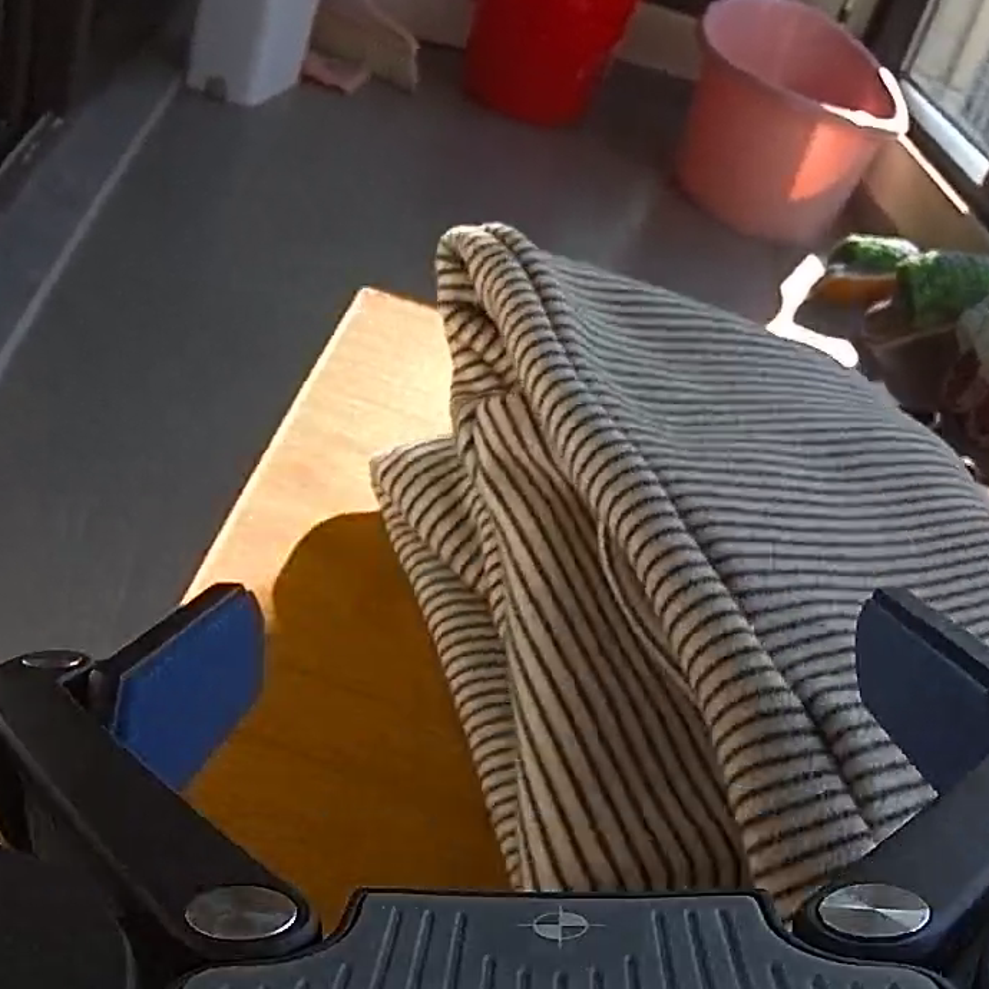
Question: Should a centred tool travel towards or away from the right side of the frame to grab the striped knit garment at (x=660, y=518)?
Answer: towards

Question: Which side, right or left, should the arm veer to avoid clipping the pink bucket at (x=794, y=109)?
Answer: left

